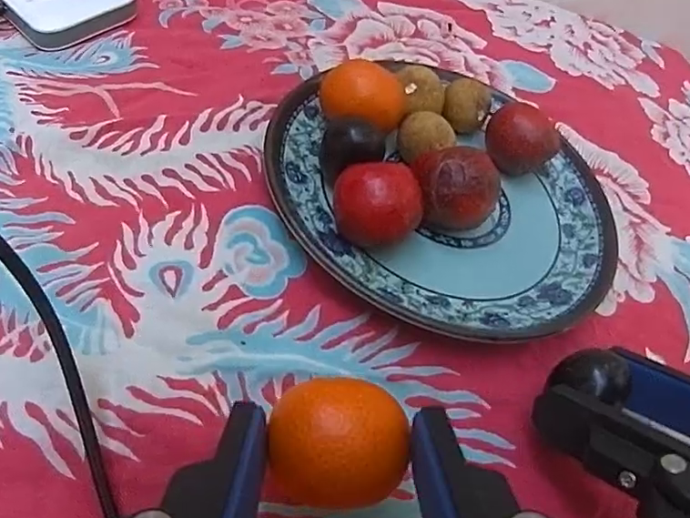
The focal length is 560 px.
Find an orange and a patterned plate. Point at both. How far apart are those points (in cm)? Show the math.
Orange: pixel (334, 432), depth: about 11.5 cm
Patterned plate: pixel (536, 268), depth: about 20.9 cm
Offset across the image: about 8.7 cm
Depth offset = 20.9 - 11.5 = 9.4 cm
Straight-line distance = sqrt(offset across the image^2 + depth offset^2) = sqrt(8.7^2 + 9.4^2) = 12.8 cm
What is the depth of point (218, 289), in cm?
17.6
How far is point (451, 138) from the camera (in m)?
0.214
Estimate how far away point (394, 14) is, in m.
0.306
